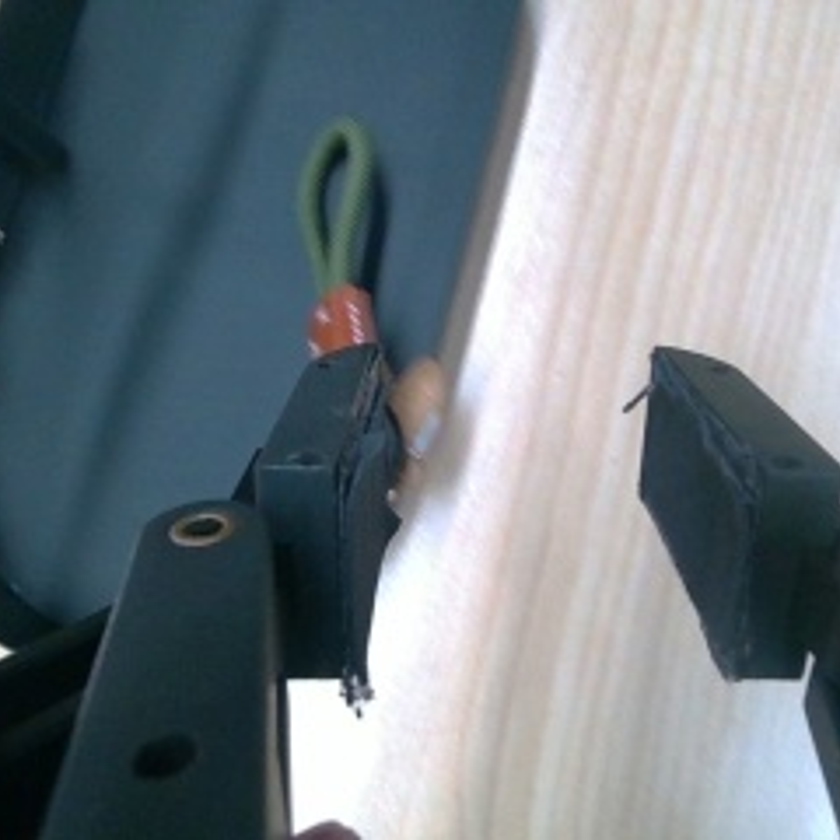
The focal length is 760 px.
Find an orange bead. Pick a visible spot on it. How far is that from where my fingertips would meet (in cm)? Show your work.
Where the fingertips would meet: pixel (502, 387), depth ≈ 10.8 cm
Orange bead: pixel (344, 323), depth ≈ 21.1 cm
Ahead = object depth - fingertip depth = 21.1 - 10.8 = 10.3 cm
Right of the fingertips ≈ -3.9 cm
Down from the fingertips ≈ -2.2 cm
Total distance = √(ahead² + right² + down²) = √(10.3² + (-3.9)² + (-2.2)²) = 11.2 cm
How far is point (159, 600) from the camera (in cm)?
6.5
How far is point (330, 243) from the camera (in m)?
0.24
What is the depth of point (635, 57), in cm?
25.2
